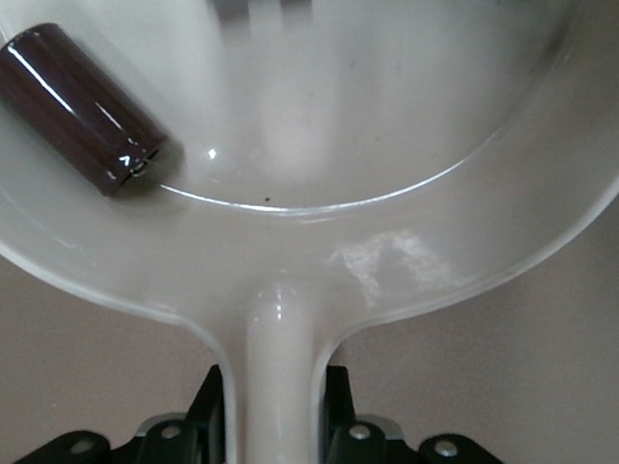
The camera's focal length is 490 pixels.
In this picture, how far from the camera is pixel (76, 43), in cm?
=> 16.6
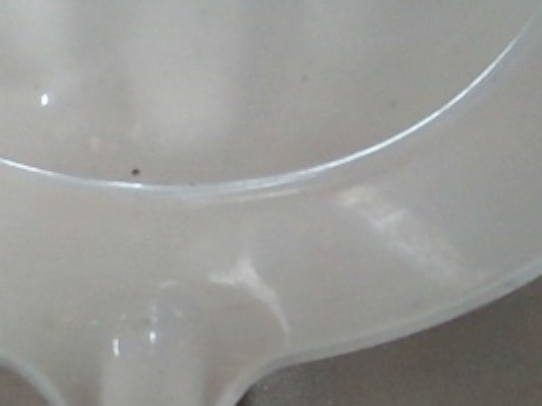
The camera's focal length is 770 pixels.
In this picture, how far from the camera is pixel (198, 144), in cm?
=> 17.9
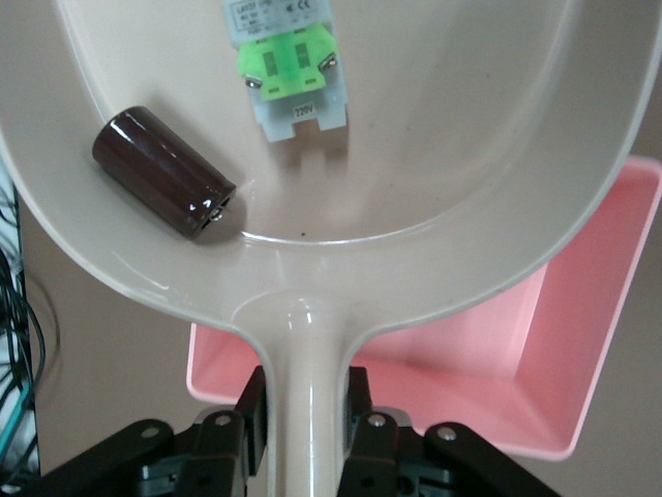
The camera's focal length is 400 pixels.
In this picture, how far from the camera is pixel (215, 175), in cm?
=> 16.8
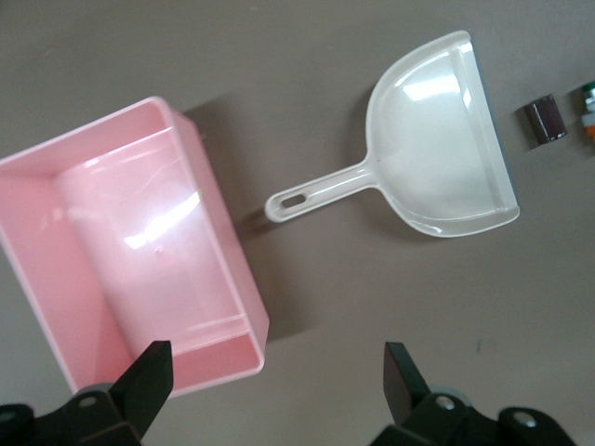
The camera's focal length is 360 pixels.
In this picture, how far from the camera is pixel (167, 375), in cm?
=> 14.9
